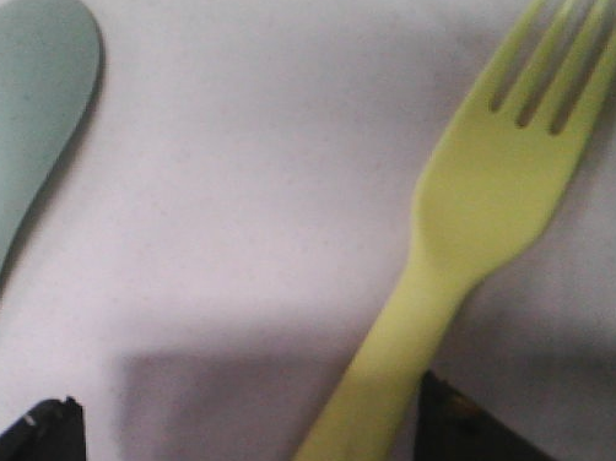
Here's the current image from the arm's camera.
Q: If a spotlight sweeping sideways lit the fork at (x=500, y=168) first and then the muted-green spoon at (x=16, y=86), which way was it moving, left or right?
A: left
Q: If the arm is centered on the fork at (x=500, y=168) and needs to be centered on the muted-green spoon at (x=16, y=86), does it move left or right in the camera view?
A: left
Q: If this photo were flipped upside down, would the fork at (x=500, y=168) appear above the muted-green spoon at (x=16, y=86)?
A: yes
